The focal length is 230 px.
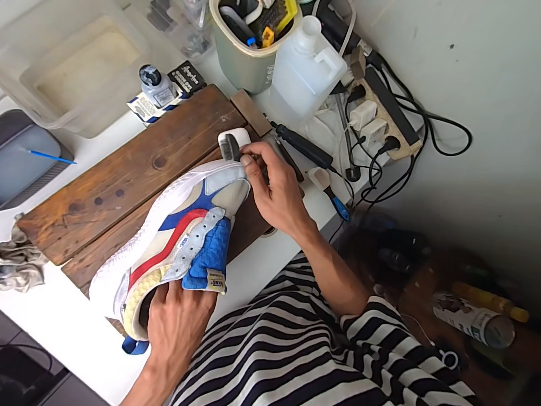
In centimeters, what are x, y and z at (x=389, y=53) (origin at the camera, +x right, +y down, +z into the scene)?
(26.1, -32.9, 51.1)

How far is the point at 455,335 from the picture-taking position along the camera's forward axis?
0.765 m

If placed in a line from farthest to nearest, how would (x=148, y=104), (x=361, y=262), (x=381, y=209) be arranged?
(x=361, y=262)
(x=381, y=209)
(x=148, y=104)

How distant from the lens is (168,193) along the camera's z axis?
1.079 feet

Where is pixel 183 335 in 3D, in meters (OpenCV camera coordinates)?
(-0.113, 0.173, 0.303)

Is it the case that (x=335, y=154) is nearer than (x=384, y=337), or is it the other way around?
(x=384, y=337)

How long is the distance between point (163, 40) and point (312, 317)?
586 mm

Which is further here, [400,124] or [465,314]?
[465,314]

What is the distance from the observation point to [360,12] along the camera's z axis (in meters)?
0.504

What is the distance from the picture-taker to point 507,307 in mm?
597

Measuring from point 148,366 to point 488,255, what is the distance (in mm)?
1024

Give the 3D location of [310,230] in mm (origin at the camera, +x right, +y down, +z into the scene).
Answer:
(58, 40, 338)

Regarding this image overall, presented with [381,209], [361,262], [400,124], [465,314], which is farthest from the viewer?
[361,262]

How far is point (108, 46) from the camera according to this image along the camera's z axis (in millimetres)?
433

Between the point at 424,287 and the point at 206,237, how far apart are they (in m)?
0.740

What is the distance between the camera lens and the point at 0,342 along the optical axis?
1145mm

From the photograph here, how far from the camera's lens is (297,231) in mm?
331

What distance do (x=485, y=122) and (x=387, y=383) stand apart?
0.760m

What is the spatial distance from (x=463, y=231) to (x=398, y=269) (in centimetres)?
29.4

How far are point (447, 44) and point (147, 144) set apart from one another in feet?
1.904

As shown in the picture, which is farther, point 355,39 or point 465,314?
point 465,314

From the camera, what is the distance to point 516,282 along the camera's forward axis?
71.1cm

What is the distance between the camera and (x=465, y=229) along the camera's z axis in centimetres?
85.2
